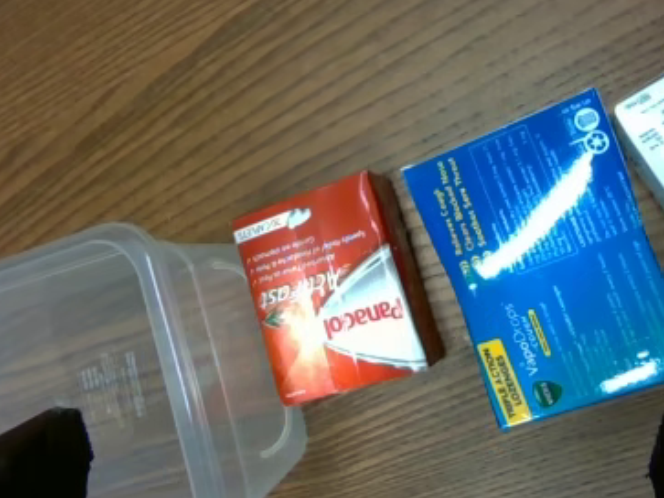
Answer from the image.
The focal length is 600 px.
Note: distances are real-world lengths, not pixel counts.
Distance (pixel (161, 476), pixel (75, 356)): 8.4 cm
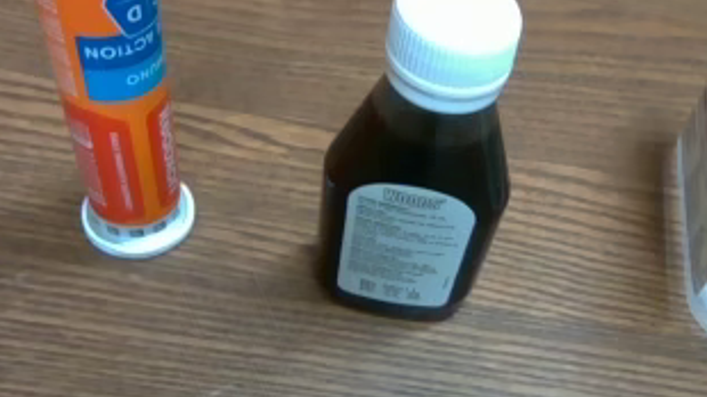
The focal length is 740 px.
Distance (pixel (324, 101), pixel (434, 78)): 14.3 cm
